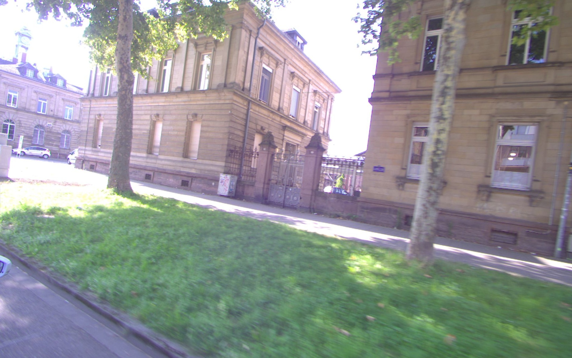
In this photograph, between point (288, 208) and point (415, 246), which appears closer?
point (415, 246)

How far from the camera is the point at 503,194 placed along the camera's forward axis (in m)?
9.34

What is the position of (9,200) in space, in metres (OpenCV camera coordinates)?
(-6.49, 0.30, 6.88)

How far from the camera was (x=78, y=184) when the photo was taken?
39.4 ft

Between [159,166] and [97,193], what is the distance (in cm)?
888

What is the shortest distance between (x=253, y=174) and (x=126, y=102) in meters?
8.23

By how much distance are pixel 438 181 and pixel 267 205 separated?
8.81m

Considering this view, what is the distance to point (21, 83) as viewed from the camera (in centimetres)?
4068

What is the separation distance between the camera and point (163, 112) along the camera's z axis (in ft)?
59.7

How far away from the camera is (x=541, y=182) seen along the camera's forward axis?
884 centimetres

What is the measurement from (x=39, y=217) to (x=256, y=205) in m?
8.04

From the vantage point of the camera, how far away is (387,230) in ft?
32.5

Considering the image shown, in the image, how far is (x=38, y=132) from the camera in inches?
1695

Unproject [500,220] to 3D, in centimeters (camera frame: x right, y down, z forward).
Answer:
(675, 101, 930)

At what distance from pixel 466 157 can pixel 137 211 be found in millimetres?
10248

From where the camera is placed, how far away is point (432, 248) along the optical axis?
5.47 metres

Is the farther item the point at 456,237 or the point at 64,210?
the point at 456,237

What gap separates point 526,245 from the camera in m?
8.97

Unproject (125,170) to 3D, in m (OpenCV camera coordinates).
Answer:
(-5.80, -0.57, 10.54)

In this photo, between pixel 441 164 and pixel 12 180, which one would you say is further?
pixel 12 180

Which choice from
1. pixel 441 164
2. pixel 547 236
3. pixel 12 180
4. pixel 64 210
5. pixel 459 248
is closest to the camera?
pixel 441 164

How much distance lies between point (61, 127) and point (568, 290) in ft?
187

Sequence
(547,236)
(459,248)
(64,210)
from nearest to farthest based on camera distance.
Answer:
(64,210)
(459,248)
(547,236)
